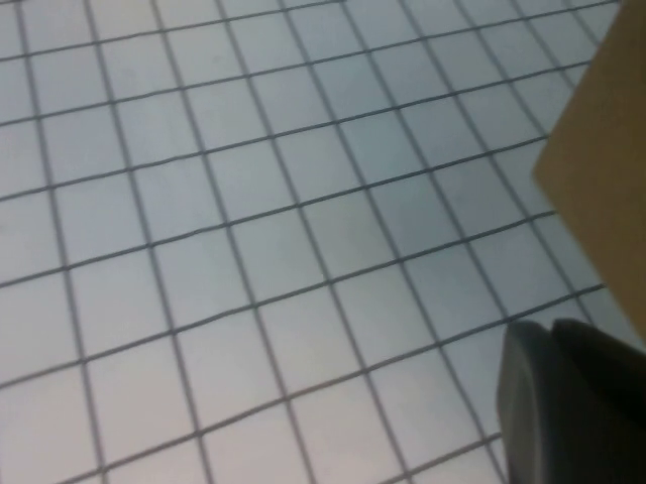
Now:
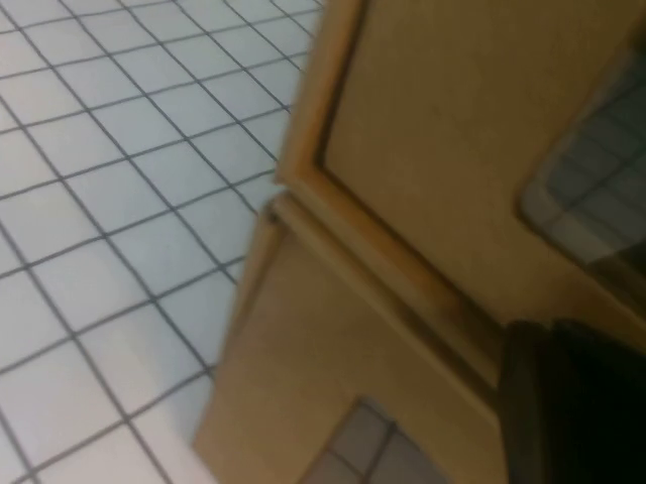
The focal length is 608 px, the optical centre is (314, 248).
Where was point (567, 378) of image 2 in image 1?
on the gripper
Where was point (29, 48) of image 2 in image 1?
out of view
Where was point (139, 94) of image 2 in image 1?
out of view
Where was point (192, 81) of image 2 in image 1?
out of view
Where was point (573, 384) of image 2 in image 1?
on the gripper
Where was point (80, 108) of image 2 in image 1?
out of view
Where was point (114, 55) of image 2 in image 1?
out of view
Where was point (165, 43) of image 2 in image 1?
out of view
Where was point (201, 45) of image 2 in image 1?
out of view
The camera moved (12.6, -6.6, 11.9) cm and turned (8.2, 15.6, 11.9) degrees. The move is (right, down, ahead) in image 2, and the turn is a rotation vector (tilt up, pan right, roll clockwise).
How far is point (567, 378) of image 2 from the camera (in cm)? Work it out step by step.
Match in image 1: it moves with the camera, so can't triangulate
Depth by eye ≈ 8.3 cm
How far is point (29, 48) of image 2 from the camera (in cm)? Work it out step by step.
Match in image 1: out of view, so can't triangulate
Depth by eye ≈ 44.0 cm
